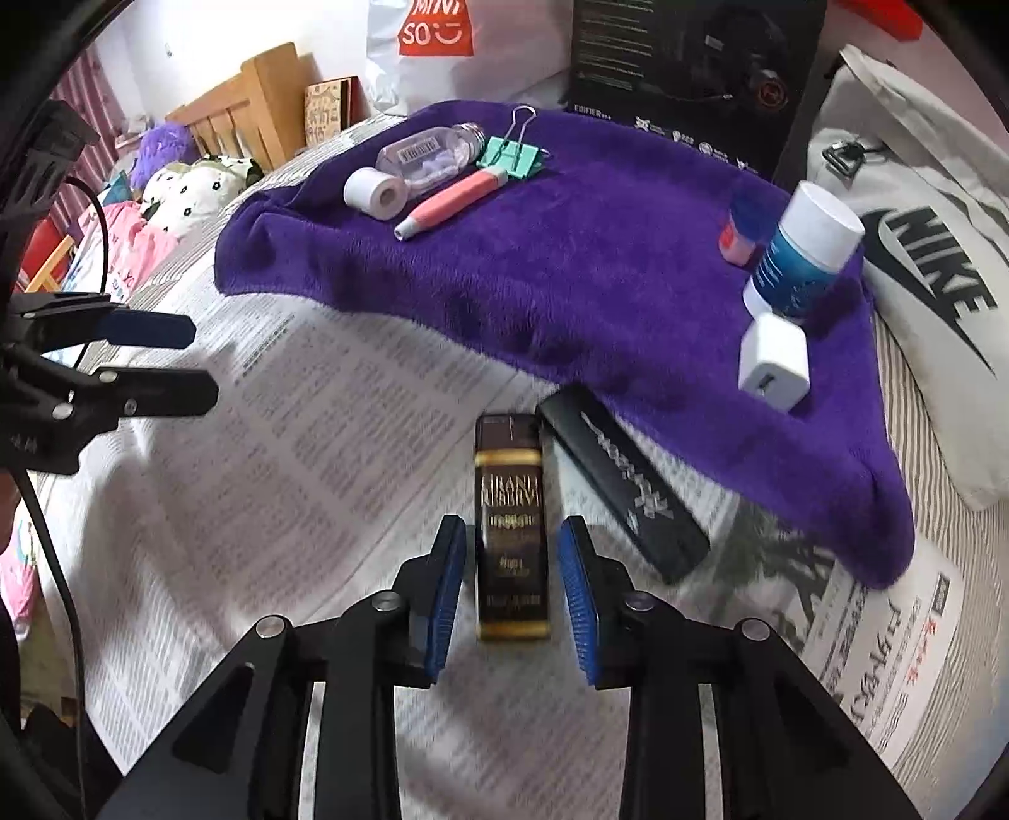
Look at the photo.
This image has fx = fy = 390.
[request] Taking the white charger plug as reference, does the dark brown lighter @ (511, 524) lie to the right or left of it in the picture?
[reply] left
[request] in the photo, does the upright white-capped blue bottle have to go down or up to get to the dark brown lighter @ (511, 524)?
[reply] down
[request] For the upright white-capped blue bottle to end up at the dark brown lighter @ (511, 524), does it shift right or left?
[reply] left
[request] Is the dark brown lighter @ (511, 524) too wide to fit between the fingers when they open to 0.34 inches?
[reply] Yep
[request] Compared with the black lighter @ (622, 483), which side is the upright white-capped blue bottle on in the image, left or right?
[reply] right
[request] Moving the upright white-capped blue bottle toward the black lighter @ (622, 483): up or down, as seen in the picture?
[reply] down
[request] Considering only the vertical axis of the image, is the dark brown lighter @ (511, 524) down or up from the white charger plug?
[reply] down
